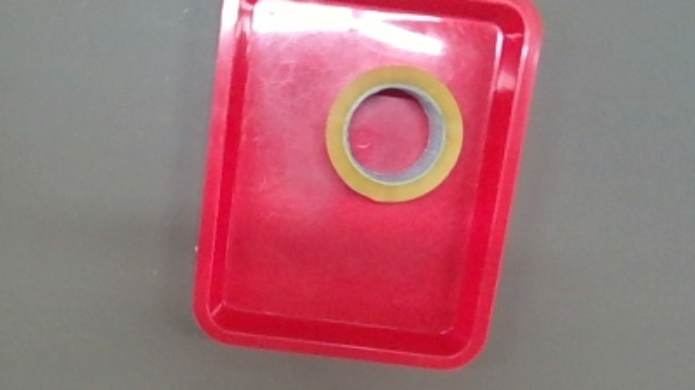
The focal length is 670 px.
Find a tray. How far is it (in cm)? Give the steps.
Position in the image: (300, 236)
Edge pixels: (208, 146), (514, 184)
Size in the image = sqrt((514 - 208)^2 + (184 - 146)^2) = 308 px
Actual size ≈ 26.5 cm
Depth = focal length * actual size / size in the image = 670 * 26.5 / 308 = 57.6 cm
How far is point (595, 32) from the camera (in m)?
0.578
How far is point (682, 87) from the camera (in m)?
0.585
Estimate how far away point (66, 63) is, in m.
0.590
